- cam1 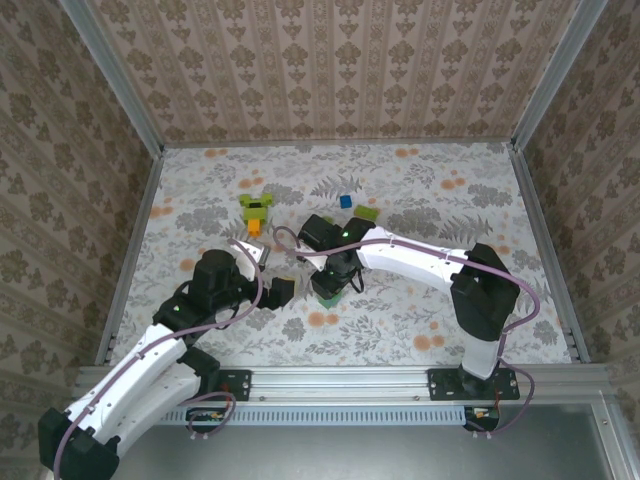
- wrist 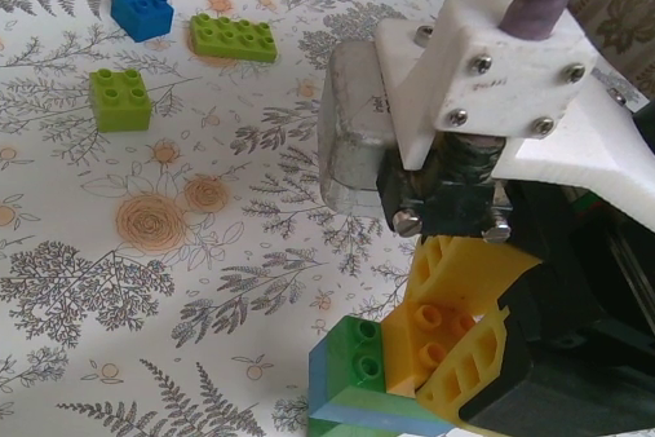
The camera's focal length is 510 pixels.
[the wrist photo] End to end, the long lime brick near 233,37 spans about 66 millimeters.
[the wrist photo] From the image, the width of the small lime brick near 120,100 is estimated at 33 millimeters.
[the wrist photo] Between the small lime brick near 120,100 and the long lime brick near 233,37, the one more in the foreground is the small lime brick.
